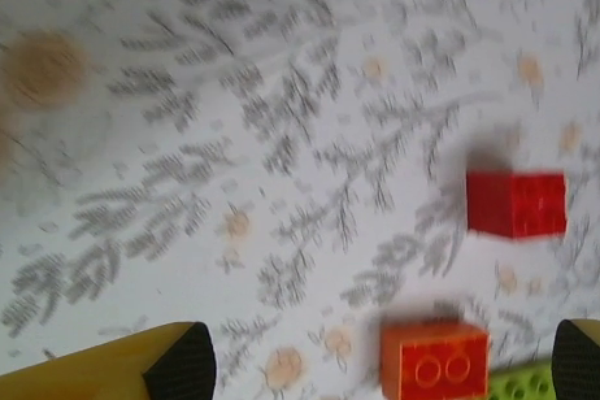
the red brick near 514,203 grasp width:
3.0 centimeters.
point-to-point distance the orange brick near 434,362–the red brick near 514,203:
8.3 centimeters.
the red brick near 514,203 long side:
4.8 centimeters.
